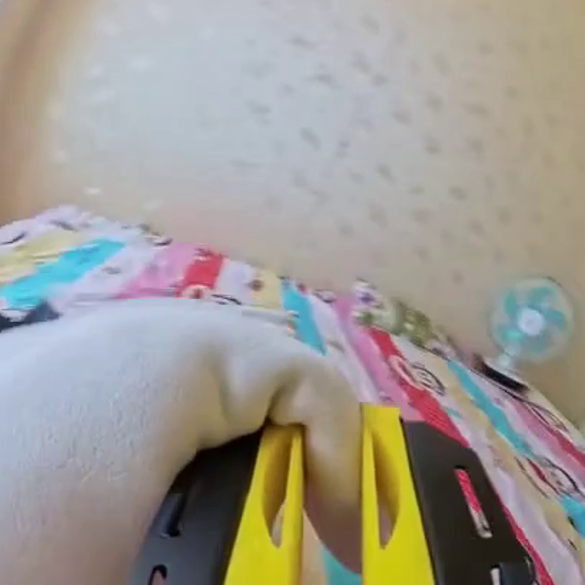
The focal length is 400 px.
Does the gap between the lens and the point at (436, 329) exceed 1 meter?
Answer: yes
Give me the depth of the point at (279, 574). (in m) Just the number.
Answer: 0.06
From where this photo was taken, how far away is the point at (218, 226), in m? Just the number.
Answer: 1.59
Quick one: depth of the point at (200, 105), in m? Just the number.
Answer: 1.47
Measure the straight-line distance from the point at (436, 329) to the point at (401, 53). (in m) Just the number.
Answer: 1.09
